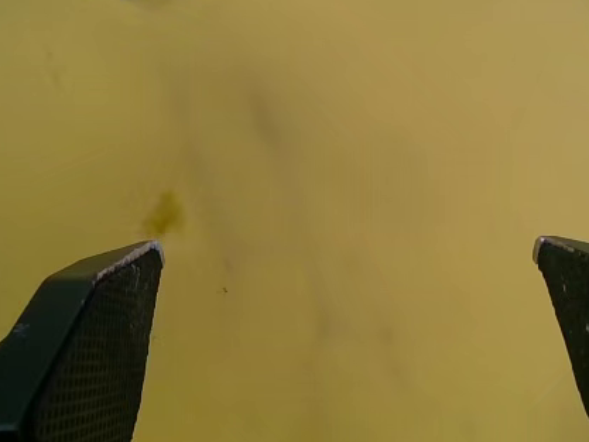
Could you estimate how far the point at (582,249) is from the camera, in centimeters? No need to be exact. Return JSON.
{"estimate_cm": 9}
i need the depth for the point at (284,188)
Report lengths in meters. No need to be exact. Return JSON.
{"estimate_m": 0.21}
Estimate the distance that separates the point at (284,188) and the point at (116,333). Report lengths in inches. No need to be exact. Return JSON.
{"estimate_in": 5}
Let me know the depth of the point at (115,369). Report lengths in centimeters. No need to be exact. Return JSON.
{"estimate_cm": 8}
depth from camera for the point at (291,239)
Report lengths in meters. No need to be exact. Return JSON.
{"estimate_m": 0.20}
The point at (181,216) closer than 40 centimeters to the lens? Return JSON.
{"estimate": true}
